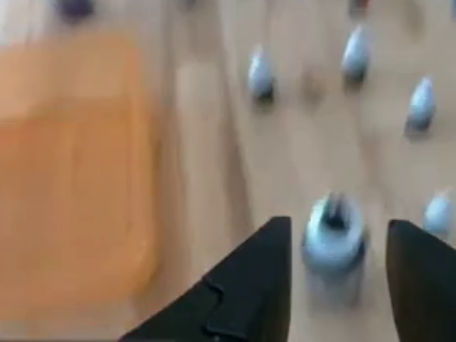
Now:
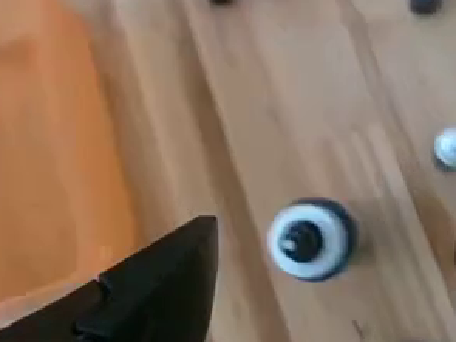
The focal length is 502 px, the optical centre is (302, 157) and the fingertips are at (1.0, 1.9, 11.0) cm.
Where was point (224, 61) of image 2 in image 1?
[258, 146]
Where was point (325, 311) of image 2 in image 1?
out of view
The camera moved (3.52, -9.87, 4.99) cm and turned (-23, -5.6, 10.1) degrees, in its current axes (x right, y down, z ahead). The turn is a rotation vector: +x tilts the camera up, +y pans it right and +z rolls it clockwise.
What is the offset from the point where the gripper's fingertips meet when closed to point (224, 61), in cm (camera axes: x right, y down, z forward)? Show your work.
In image 1: (258, 146)
Lens distortion: small
With the camera's turn undone = (258, 146) rotated by (23, 5.6, -10.1) degrees = (285, -63)
Parallax in y = -63 - 61 = -124 px
Pixels from centre = -63 - 157 = -220 px
Depth = (focal length * move down - pixels from centre * move ahead) / parallax = (502 * (-9.87) - (-220) * 4.99) / (-124) = (-4954.74 - (-1097.8)) / (-124) = -3856.94 / (-124) = 31.1 cm
Right of the camera = (x - centre x) * depth / focal length = (224 - 302) * 31.1 / 502 = -4.8 cm
Down from the camera = (y - centre y) * depth / focal length = (61 - 157) * 31.1 / 502 = -5.9 cm
Offset = (right, down, depth) - fingertips = (-4.8, -5.9, 31.1) - (1.0, 1.9, 11.0) = (-5.8, -7.8, 20.1) cm
Between the fingers? no
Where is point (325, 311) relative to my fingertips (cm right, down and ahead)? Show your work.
In image 1: out of view, so can't triangulate
Depth by eye ~ 28.0 cm
Right of the camera = (x - centre x) * depth / focal length = (325 - 302) * 28.0 / 502 = 1.3 cm
Down from the camera = (y - centre y) * depth / focal length = (311 - 157) * 28.0 / 502 = 8.6 cm
Offset = (right, down, depth) - fingertips = (1.3, 8.6, 28.0) - (1.0, 1.9, 11.0) = (0.3, 6.7, 17.0) cm
Between the fingers? no
